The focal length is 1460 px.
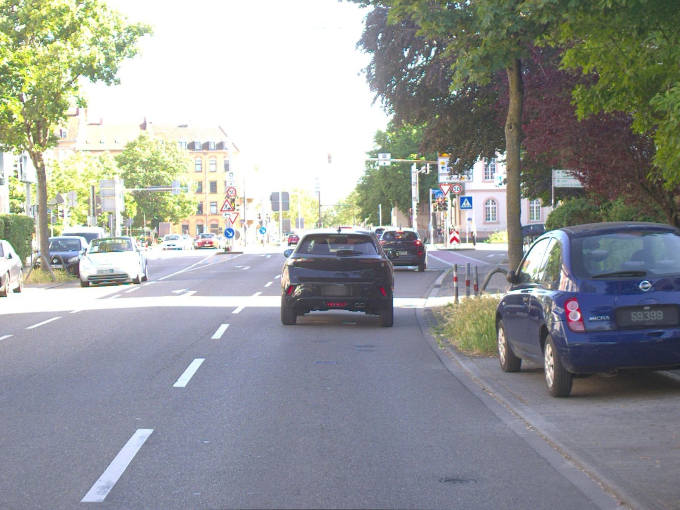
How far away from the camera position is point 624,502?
27.6 ft

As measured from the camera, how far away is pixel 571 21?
57.5 ft

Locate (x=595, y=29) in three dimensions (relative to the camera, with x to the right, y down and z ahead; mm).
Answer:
(3649, -3198, 20892)

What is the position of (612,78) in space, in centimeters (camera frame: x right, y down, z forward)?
(483, -311, 2590)

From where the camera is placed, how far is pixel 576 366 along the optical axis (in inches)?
496

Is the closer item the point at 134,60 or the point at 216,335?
the point at 216,335

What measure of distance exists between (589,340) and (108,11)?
3583 centimetres

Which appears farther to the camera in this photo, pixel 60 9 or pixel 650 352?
pixel 60 9

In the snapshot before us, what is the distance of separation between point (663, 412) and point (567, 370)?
1157mm

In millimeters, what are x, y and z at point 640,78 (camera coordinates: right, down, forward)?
(4330, -2523, 21039)

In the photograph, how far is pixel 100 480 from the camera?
882 cm

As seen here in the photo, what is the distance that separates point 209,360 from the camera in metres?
16.9

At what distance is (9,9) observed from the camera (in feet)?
147

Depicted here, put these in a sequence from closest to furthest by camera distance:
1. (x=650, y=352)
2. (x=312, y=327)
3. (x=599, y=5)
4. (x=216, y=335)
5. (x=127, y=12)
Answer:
(x=650, y=352), (x=599, y=5), (x=216, y=335), (x=312, y=327), (x=127, y=12)

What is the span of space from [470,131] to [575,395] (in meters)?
39.2

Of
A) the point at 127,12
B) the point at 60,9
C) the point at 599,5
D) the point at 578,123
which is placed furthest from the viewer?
the point at 127,12

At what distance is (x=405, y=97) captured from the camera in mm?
50315

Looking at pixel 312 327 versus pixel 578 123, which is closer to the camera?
pixel 312 327

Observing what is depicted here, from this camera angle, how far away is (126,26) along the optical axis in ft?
156

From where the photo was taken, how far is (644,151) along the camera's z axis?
26308 millimetres

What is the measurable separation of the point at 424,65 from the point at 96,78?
36.9 ft

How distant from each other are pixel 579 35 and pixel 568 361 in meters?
9.34

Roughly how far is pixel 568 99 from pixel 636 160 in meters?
1.73
